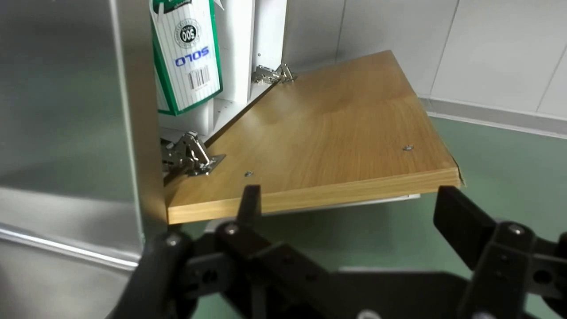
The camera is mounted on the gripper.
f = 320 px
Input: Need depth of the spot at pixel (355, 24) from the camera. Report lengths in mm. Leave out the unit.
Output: 940
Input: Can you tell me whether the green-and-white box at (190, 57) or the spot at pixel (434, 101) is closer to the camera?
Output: green-and-white box at (190, 57)
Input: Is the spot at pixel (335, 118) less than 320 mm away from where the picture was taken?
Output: No.
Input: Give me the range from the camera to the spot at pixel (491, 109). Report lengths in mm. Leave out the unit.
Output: 894
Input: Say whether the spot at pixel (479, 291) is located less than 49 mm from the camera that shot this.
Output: No.
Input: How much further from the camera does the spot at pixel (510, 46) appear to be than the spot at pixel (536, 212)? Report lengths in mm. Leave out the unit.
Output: 368
